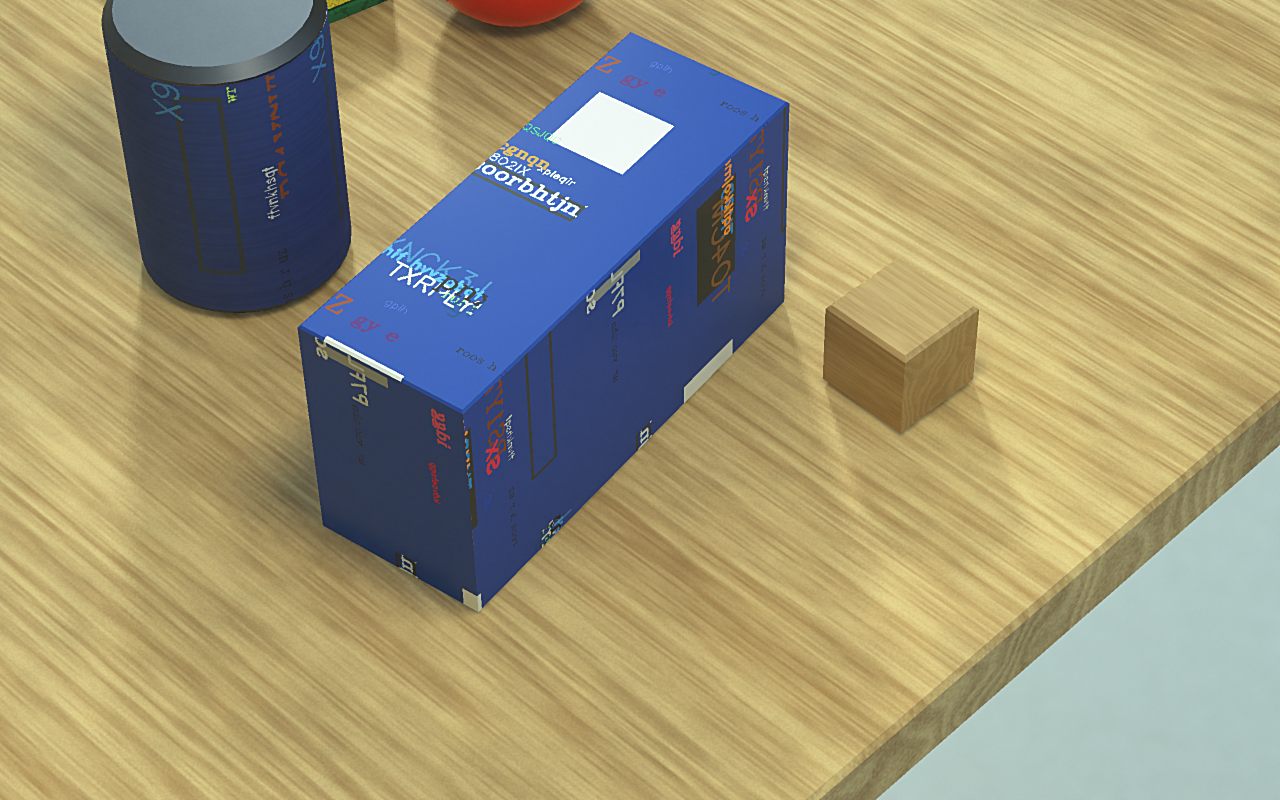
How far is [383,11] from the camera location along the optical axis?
120.0cm

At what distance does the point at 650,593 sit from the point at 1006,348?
0.163 metres

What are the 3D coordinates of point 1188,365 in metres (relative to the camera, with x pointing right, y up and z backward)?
(0.185, 0.012, -1.061)

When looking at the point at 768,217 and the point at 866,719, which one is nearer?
the point at 866,719

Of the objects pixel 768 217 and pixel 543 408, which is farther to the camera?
pixel 768 217

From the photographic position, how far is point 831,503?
1019 mm

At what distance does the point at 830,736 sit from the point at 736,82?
220mm

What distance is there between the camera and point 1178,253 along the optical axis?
1099 millimetres

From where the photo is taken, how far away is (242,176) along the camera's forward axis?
1036 millimetres

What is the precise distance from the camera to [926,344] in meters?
1.020

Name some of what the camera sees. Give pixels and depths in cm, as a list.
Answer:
- box (547, 317): 95.0 cm
- block (900, 344): 101.9 cm

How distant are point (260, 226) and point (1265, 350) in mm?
342

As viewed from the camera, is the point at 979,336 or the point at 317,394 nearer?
the point at 317,394

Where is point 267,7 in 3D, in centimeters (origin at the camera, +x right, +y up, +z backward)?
(-12.2, 12.8, -102.7)

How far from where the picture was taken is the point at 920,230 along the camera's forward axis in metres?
1.109

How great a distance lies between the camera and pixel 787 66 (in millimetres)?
1174

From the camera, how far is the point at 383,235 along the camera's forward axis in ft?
3.647

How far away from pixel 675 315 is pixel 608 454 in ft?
0.164
